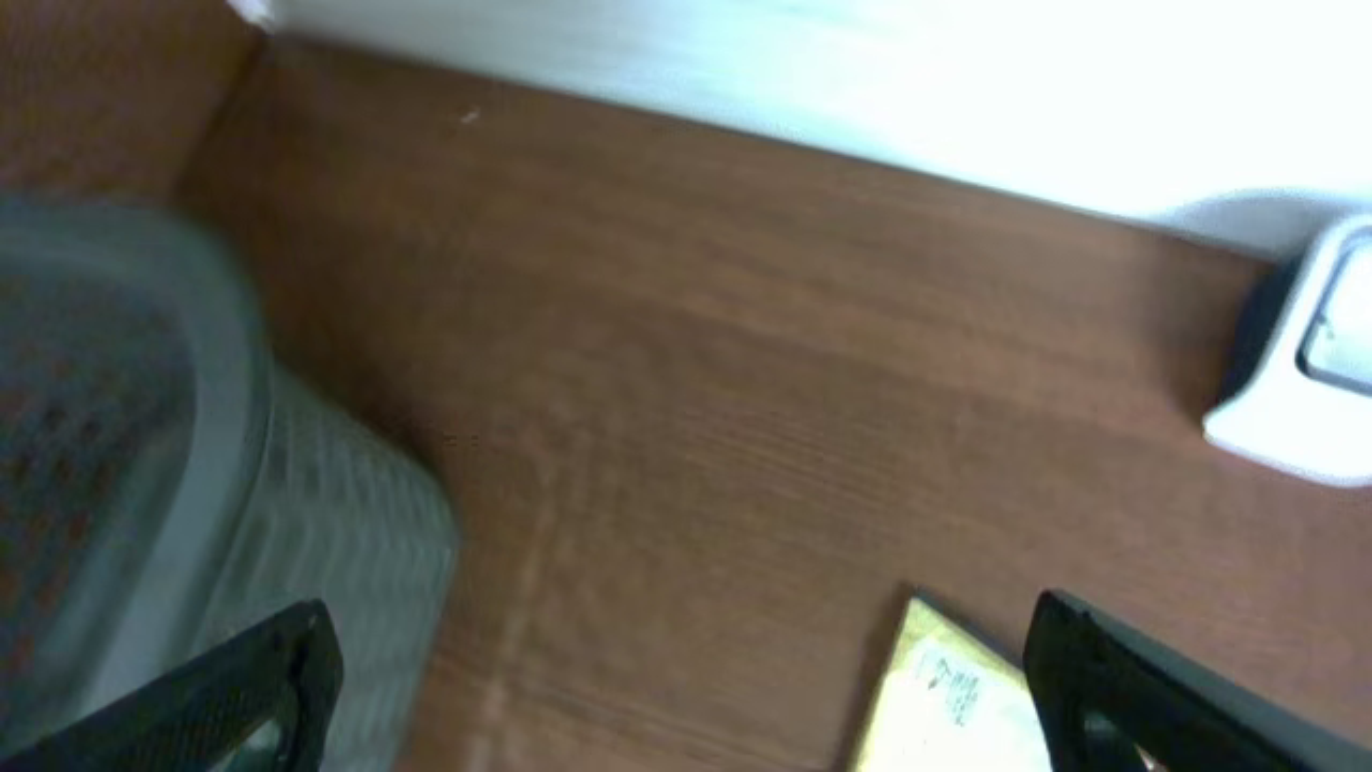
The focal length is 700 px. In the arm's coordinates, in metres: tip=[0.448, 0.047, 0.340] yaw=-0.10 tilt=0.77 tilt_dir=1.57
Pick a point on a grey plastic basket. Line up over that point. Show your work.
Grey plastic basket: at (211, 502)
Where the gripper would land: (735, 613)
Gap right in the picture ≈ -0.131 m
Gap up in the picture ≈ 0.028 m
Picture right, in the arm's axes = (cos(yaw), sin(yaw)) = (cos(-0.10), sin(-0.10)) = (0.995, -0.100)
Picture up, in the arm's axes = (-sin(yaw), cos(yaw)) = (0.100, 0.995)
Move = gap right × picture right + gap up × picture up = -0.131 × (0.995, -0.100) + 0.028 × (0.100, 0.995) = (-0.128, 0.041) m
Target = tip + move = (0.448, 0.047) + (-0.128, 0.041) = (0.320, 0.088) m
Length of the move = √((-0.128)² + 0.041²) = 0.134 m
Lined up before the move (within 0.02 m)? 0.134 ≥ 0.02, so no
